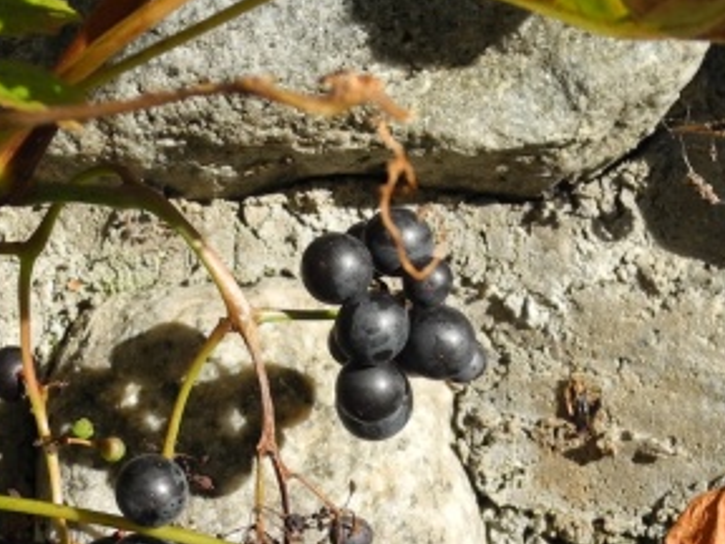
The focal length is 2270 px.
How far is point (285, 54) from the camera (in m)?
0.48
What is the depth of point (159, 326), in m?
0.50
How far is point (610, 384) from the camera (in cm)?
51.9
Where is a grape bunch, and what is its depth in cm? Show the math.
Pixel: (388, 321)
Endpoints: (371, 217), (406, 424)
Apparent size = √((406 − 371)² + (424 − 217)²) = 210 px
Physical size ≈ 4.1 cm
Distance = focal length × physical size / apparent size = 2270 × 4.1 / 210 = 44.3 cm
